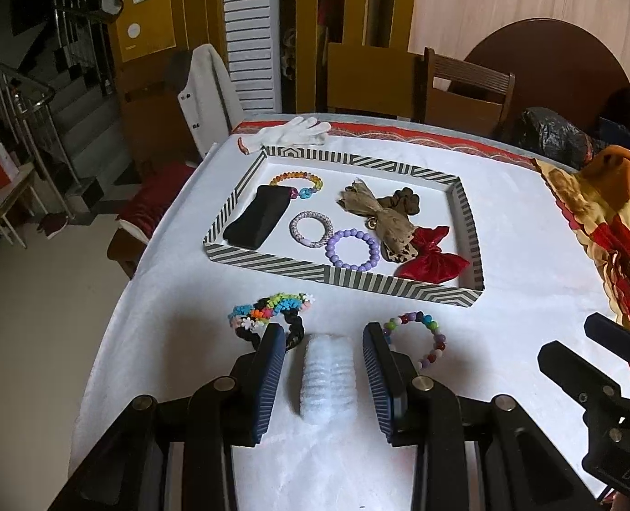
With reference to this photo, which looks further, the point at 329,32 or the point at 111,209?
the point at 111,209

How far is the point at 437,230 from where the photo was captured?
0.343 meters

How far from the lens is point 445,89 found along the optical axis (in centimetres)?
91.1

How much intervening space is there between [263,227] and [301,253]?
0.057m

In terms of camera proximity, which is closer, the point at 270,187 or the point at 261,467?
the point at 261,467

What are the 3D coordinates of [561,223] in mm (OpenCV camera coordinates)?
(504, -68, 405)

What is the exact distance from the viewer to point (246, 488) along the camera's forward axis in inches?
7.06

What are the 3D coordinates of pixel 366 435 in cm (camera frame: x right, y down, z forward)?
(4.6, 16.4, 21.4)

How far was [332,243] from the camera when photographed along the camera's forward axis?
34.9 cm

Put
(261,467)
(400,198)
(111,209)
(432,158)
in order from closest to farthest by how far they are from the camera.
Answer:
(261,467) < (400,198) < (432,158) < (111,209)

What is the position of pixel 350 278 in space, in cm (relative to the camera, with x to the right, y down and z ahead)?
(3.8, 2.5, 29.8)

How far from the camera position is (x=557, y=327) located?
0.885 ft

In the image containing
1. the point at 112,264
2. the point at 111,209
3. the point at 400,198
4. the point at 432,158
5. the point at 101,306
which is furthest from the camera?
the point at 111,209

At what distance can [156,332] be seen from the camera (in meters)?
0.275

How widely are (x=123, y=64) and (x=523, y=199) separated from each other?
1.383m

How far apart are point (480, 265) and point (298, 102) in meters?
1.026

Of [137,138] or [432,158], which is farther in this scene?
[137,138]

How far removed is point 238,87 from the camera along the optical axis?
98.6 cm

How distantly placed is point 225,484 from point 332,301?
265 mm

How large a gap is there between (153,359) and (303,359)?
16.6cm

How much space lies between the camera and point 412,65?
801 mm

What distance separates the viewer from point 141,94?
793 mm

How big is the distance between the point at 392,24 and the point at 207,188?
90.6cm
